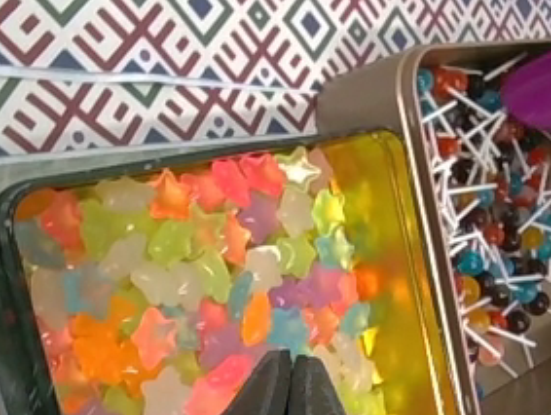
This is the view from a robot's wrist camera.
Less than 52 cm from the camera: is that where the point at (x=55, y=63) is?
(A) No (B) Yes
B
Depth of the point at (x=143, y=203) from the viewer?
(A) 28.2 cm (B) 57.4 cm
A
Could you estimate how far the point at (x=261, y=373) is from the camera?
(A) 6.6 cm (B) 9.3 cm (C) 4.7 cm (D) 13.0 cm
D
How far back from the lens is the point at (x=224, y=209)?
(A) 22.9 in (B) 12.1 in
B
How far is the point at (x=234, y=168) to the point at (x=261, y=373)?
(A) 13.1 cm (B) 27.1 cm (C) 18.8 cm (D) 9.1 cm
C
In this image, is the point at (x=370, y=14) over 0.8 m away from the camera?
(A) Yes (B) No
B
